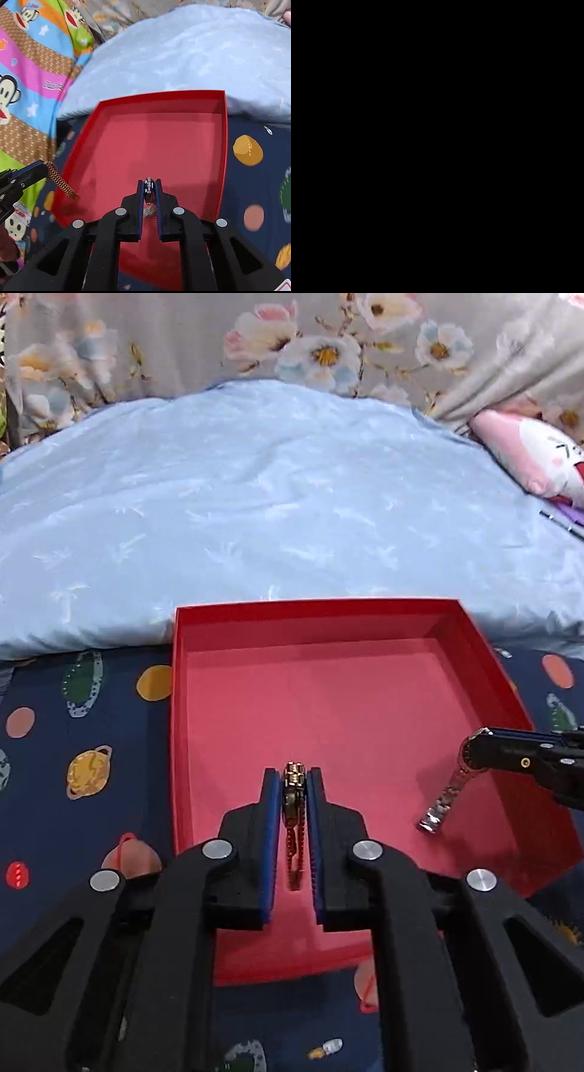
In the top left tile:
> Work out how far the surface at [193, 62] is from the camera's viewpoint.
It's roughly 24.0 cm from the lens.
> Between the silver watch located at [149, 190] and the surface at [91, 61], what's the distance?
It's about 68.5 cm.
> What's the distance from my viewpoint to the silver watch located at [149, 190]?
Approximately 11.4 cm.
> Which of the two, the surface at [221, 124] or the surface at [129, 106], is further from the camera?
Probably the surface at [129, 106].
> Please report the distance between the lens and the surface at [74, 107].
Roughly 35.1 cm.
